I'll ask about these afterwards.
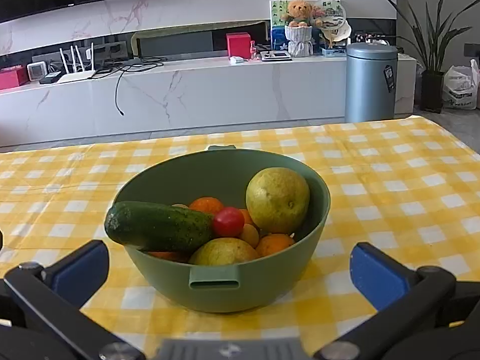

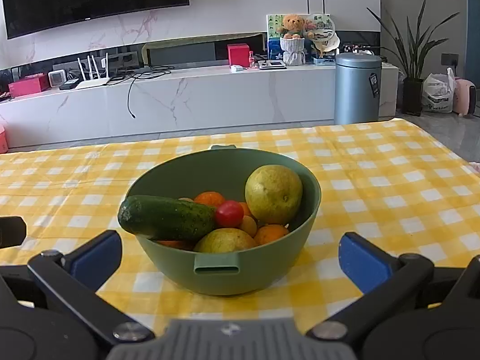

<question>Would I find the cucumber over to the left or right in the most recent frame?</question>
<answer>left</answer>
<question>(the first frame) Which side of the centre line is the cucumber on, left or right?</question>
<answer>left</answer>
